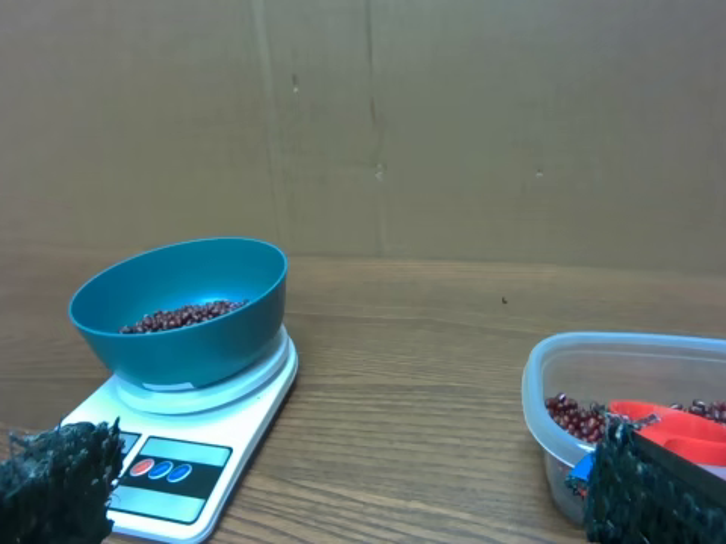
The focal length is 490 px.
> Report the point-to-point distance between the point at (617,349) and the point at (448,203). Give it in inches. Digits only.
12.7
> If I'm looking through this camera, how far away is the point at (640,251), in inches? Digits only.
22.1
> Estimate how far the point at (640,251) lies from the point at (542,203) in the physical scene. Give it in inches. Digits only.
4.9
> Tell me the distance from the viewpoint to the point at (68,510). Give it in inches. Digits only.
3.2
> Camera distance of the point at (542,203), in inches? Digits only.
22.5
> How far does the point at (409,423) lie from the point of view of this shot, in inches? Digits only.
14.4
